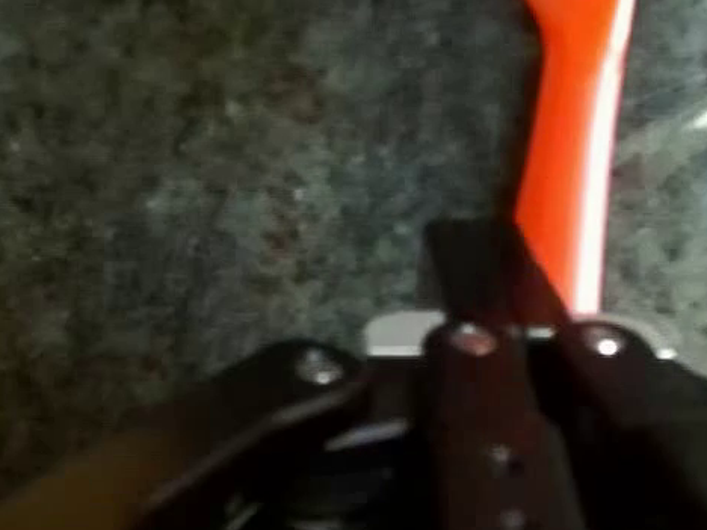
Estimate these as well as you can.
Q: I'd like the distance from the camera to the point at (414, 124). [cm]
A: around 19.8 cm
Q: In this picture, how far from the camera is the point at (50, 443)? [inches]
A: around 9.3 in
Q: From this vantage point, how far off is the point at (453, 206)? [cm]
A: around 20.5 cm
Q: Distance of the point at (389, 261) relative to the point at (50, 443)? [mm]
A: around 86 mm
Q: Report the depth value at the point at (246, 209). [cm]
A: around 20.8 cm
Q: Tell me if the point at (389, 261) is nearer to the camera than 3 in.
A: no
